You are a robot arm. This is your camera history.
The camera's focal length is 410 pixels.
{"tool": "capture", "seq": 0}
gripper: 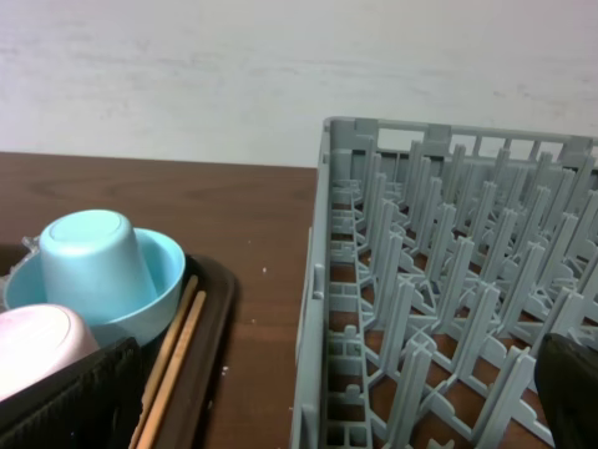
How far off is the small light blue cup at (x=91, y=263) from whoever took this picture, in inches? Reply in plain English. 10.5 in.
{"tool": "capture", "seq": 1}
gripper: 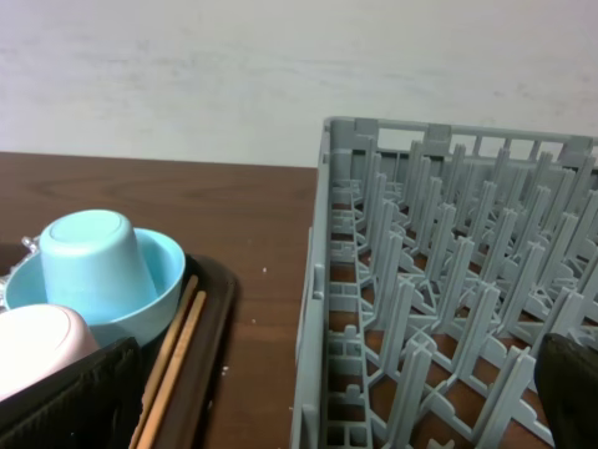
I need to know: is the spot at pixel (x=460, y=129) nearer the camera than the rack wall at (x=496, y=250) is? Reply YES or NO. NO
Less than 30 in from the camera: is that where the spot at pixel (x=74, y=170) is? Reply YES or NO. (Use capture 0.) YES
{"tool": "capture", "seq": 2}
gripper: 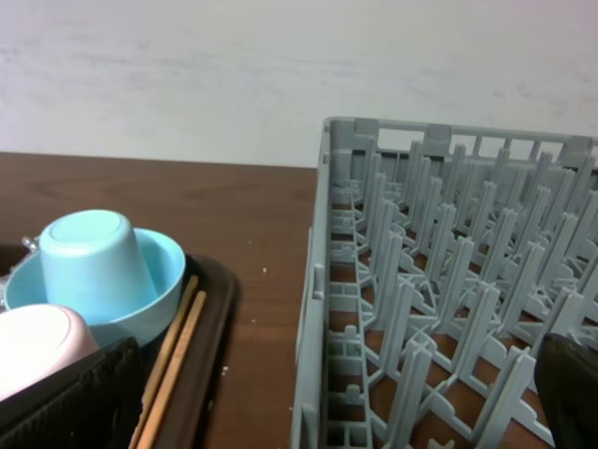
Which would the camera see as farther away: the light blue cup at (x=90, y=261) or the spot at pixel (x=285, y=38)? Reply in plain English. the spot at pixel (x=285, y=38)
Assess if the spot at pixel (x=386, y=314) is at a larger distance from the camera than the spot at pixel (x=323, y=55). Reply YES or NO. NO
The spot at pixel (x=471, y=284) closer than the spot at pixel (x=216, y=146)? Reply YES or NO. YES
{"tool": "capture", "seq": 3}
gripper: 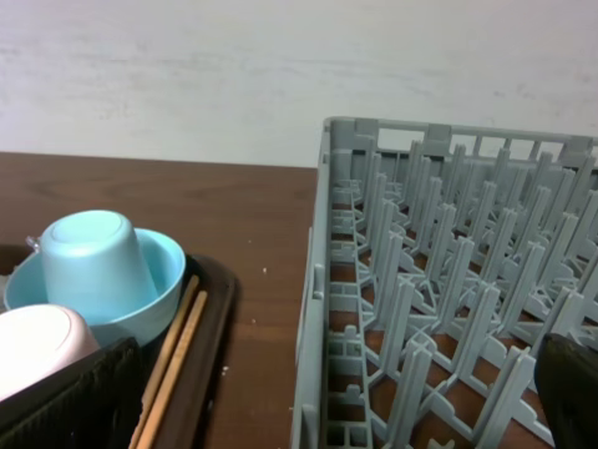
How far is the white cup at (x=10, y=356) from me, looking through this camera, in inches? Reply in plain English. 7.8 in, roughly.
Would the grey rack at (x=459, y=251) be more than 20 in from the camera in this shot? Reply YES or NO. NO
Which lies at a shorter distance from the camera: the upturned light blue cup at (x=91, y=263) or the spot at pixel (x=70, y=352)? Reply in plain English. The closer one is the spot at pixel (x=70, y=352).
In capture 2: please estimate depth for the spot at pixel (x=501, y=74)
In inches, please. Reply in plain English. Somewhere near 21.2 in.
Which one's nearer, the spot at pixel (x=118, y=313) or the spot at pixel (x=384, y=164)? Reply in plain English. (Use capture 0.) It looks like the spot at pixel (x=118, y=313) is nearer.
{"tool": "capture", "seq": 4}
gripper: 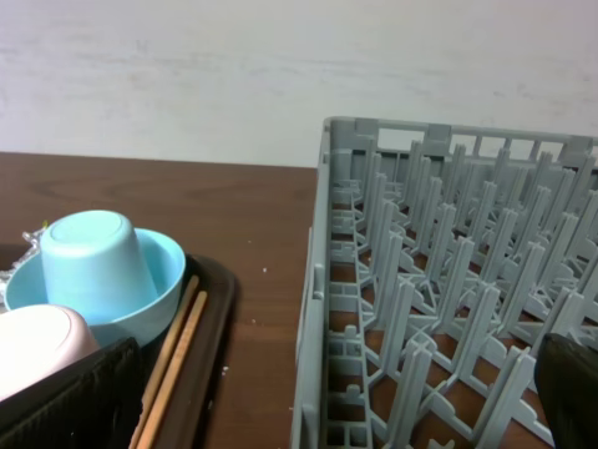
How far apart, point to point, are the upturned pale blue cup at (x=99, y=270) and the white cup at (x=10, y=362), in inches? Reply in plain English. Somewhere around 3.3 in.
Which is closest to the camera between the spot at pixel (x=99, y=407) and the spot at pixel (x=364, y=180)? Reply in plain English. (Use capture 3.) the spot at pixel (x=99, y=407)
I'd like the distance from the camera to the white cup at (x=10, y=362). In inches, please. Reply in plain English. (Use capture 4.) Maybe 7.7 in.
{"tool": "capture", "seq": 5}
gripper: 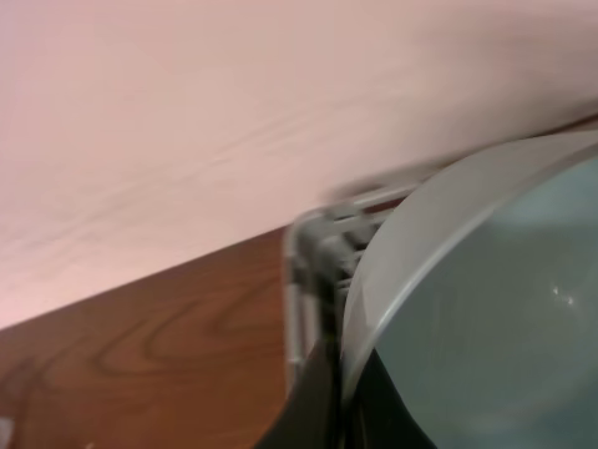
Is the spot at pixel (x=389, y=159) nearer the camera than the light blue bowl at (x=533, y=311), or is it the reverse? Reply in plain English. It's the light blue bowl at (x=533, y=311).
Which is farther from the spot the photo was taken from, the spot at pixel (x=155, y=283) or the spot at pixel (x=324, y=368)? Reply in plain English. I think the spot at pixel (x=155, y=283).
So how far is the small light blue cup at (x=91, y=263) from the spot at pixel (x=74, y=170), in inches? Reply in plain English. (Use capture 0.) 14.5 in
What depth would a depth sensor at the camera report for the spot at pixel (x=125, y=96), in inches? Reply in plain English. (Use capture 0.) 22.6 in, roughly.
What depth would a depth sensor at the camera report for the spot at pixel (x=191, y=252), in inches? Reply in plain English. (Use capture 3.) Around 16.6 in.
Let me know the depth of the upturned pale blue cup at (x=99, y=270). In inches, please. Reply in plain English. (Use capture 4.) It's 10.7 in away.
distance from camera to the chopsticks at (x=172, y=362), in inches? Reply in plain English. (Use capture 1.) 11.4 in, roughly.
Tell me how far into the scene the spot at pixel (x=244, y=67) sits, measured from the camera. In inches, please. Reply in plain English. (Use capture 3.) Roughly 21.6 in from the viewpoint.
